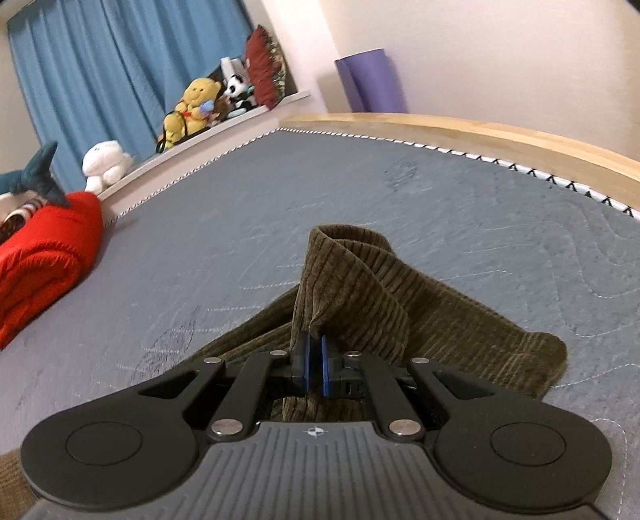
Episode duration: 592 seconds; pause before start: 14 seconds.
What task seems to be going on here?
A gripper is handling a piece of ribbed fabric on a bed.

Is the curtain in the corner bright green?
No, it's blue

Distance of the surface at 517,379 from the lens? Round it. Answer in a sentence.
The depth is 13 centimeters.

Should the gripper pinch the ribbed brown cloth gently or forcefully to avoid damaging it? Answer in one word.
Gently

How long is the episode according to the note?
592 seconds

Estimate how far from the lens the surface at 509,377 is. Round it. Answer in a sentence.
The depth is 13 centimeters.

